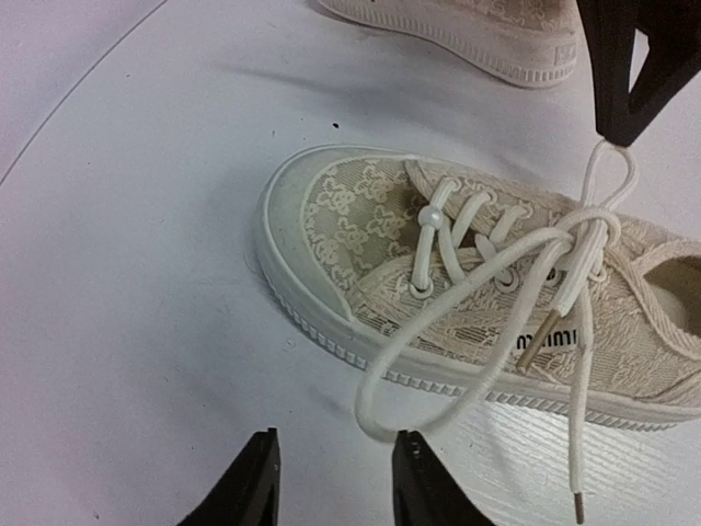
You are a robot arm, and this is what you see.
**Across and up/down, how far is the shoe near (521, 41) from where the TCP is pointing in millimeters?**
115 millimetres to the right, then 129 millimetres up

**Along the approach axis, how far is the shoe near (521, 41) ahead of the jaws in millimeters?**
Approximately 172 millimetres

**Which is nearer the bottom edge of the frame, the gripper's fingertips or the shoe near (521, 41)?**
The gripper's fingertips

